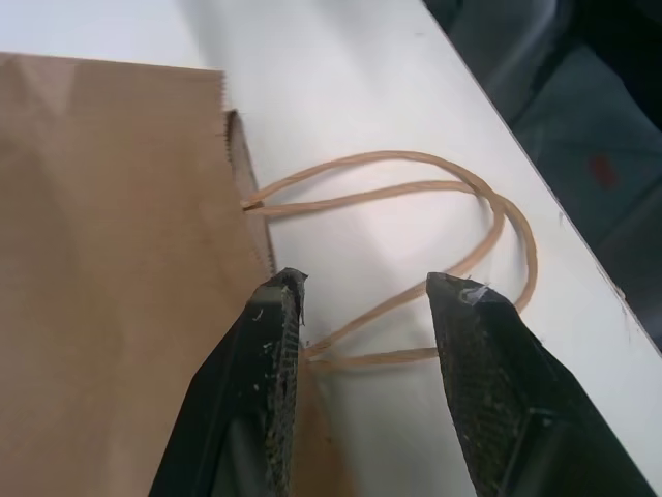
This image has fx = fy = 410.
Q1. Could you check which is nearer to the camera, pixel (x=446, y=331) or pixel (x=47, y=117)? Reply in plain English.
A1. Pixel (x=446, y=331), it seems.

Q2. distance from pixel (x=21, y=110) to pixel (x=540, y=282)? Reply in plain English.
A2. Around 19.3cm, point to point.

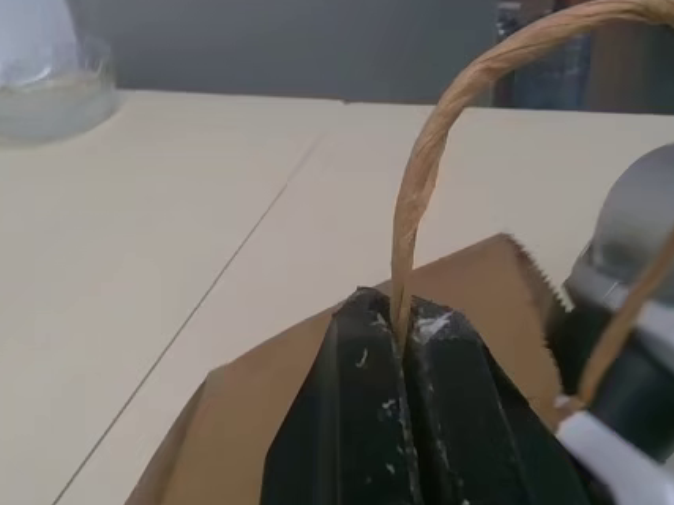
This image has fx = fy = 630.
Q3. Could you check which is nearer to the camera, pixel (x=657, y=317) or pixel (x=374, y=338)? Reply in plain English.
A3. Pixel (x=374, y=338), it seems.

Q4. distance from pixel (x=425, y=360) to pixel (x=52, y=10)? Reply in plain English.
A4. Around 87.1cm, point to point.

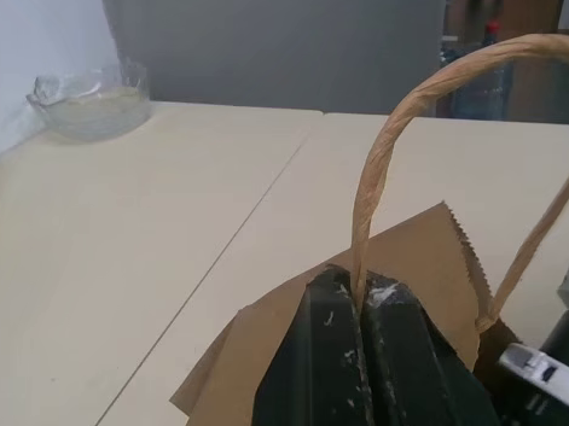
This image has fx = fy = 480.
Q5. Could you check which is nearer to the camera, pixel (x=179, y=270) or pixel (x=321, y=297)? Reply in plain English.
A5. Pixel (x=321, y=297), it seems.

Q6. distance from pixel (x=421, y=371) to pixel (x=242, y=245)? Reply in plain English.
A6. Around 38.5cm, point to point.

